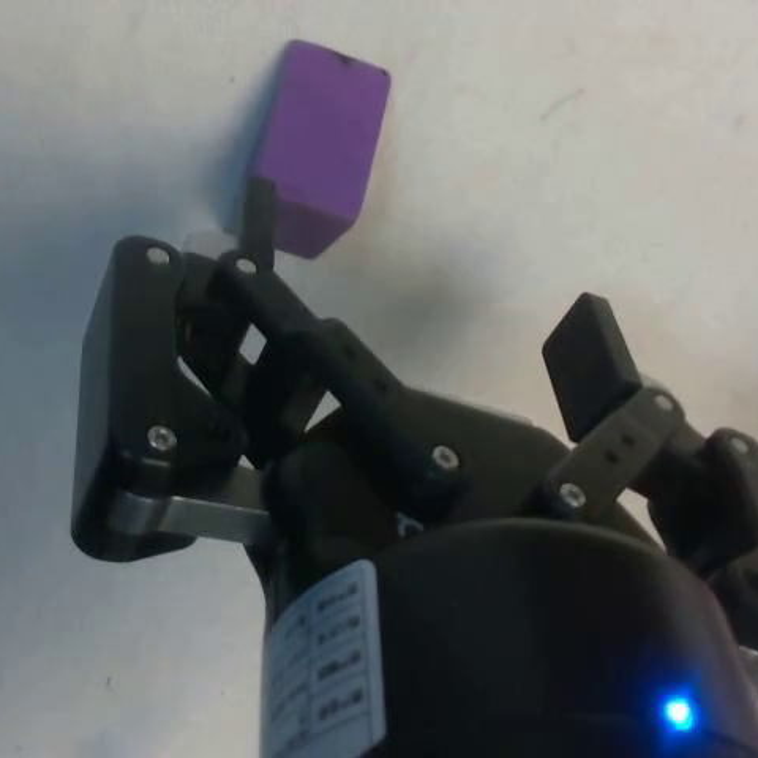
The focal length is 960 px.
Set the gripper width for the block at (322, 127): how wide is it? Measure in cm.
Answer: I'd estimate 2.9 centimeters.
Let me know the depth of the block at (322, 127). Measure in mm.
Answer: Approximately 250 millimeters.
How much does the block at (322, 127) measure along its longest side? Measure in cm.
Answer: I'd put the block at (322, 127) at 5.5 centimeters.
